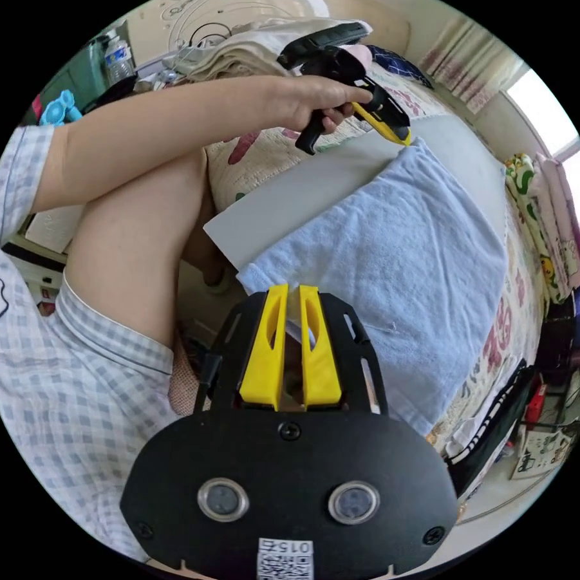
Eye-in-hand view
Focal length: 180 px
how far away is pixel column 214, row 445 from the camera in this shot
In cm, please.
3.9 cm
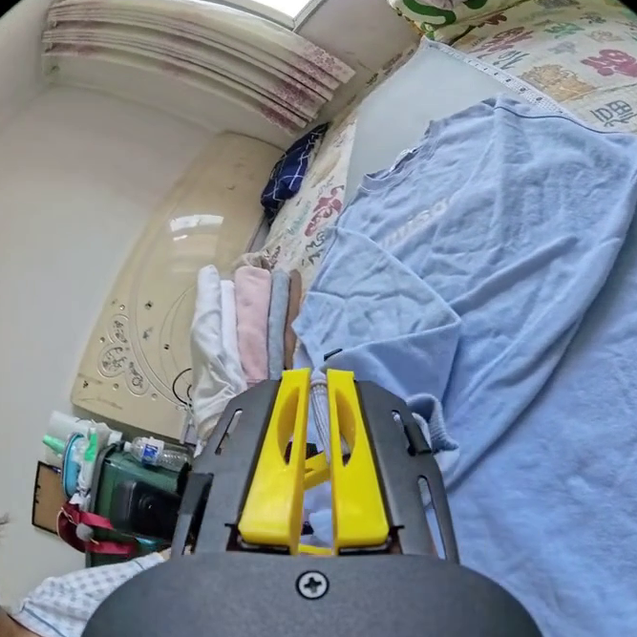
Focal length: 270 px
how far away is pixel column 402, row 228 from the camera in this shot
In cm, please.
46.0 cm
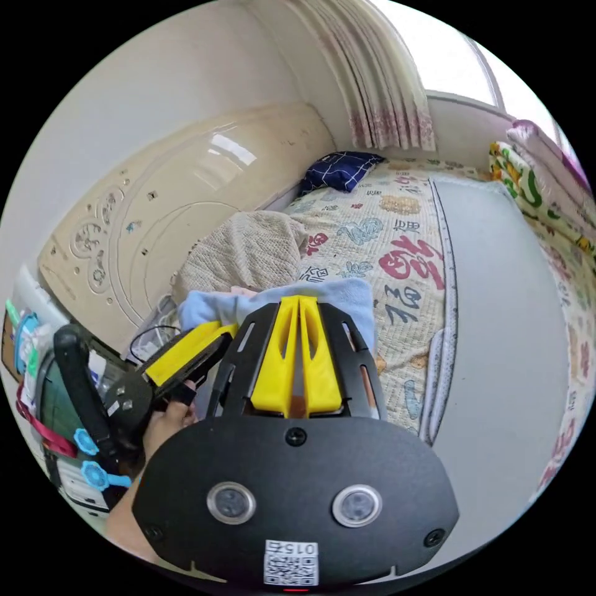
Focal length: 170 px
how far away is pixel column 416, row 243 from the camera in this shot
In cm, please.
48.2 cm
